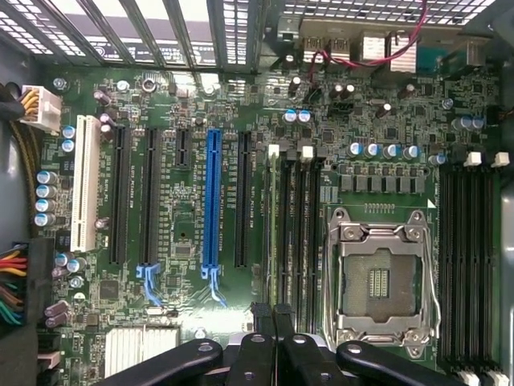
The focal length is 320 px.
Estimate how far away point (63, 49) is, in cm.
19.3
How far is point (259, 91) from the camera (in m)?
0.22
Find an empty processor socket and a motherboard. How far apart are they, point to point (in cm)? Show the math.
Empty processor socket: at (377, 281), depth ≈ 21.7 cm
Motherboard: at (177, 97), depth ≈ 21.7 cm
Difference across the image ≈ 18.8 cm
Depth difference = 21.7 − 21.7 = 0.0 cm
Straight-line distance = √(difference across the image² + depth difference²) = √(18.8² + 0.0²) = 18.8 cm
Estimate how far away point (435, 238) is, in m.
0.22
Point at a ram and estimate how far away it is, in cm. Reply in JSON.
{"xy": [271, 224], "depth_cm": 21.4}
